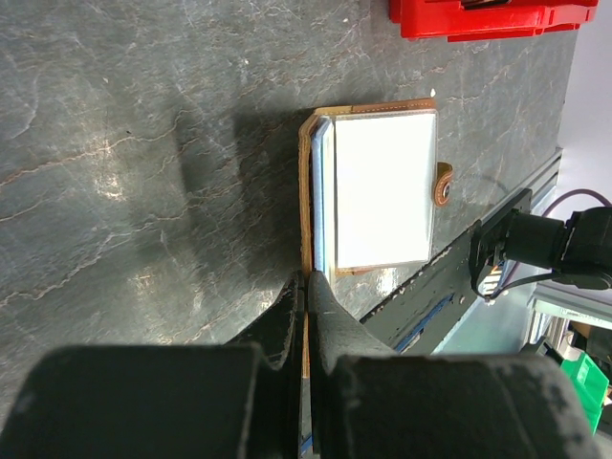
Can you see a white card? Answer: Yes
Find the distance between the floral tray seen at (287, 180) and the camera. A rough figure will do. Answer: Not in view
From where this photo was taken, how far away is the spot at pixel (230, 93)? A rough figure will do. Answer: 156 mm
